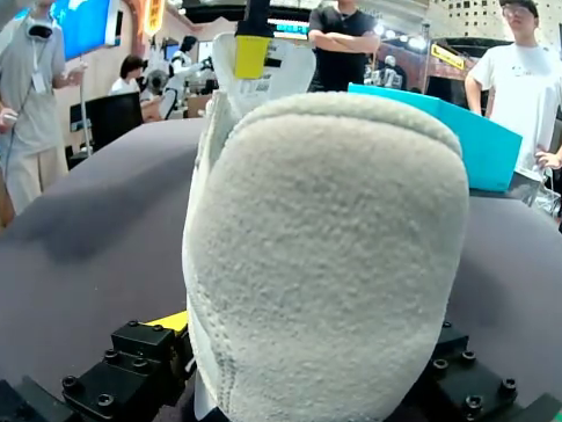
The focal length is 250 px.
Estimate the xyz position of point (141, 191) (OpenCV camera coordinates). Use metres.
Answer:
(-0.177, -0.026, 0.275)

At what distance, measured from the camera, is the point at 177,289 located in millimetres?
149

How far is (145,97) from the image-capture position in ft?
10.39

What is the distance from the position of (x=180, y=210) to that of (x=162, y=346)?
0.19 m

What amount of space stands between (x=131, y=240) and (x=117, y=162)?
0.28 m

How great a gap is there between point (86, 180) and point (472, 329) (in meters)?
0.52

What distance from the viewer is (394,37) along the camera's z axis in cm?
417.2

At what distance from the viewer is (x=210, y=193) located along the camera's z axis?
5.5cm

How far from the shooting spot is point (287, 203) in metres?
0.05

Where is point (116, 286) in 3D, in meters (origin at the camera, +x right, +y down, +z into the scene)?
(-0.121, 0.053, 0.142)

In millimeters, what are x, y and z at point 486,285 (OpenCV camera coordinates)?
(182, 64, 152)

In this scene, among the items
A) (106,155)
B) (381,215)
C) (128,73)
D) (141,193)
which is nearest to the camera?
(381,215)

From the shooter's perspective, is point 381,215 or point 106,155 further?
point 106,155

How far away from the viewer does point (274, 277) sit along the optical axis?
48mm

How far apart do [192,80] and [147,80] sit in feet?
3.83

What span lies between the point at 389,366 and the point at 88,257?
0.23 metres

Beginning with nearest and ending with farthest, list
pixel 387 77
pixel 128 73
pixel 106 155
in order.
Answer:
pixel 106 155, pixel 128 73, pixel 387 77

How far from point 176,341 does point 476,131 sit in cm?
46.5

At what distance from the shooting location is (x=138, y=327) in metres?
0.07

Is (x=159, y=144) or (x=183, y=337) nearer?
(x=183, y=337)

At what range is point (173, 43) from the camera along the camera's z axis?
390.6cm

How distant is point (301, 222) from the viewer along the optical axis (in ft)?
0.15

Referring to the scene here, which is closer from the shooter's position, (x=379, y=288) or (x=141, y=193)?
(x=379, y=288)
